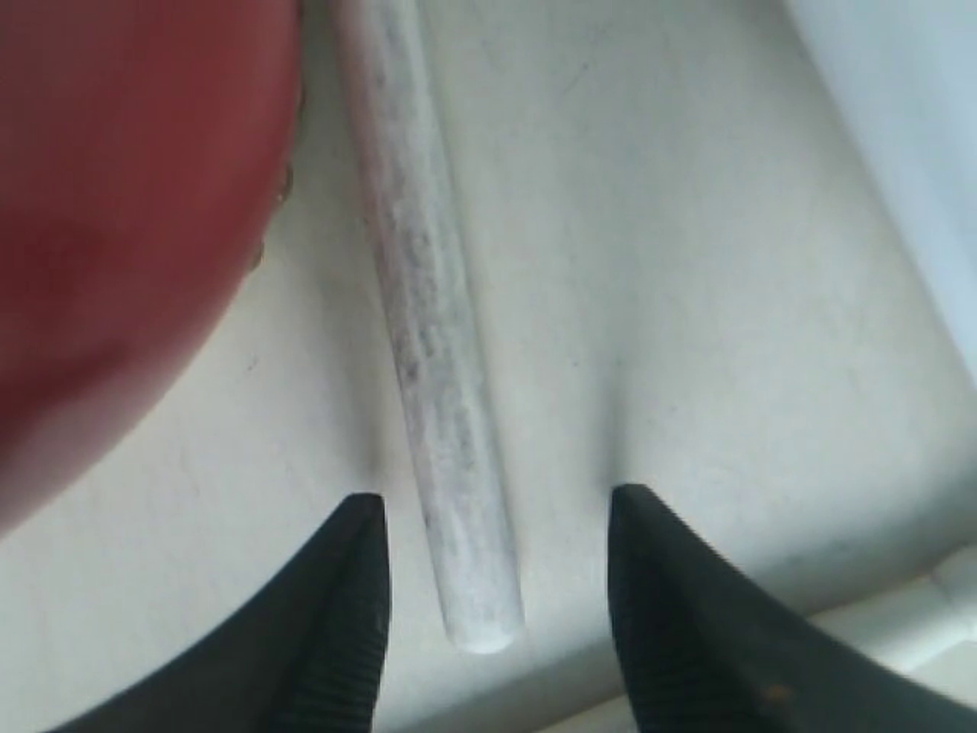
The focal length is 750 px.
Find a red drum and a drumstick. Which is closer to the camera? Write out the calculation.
Red drum: pixel (124, 200), depth ≈ 6.7 cm
Drumstick: pixel (435, 384), depth ≈ 12.3 cm
Comparison: 6.7 < 12.3
Answer: red drum
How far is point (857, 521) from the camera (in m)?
0.13
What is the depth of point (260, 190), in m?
0.09
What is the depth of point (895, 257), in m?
0.12
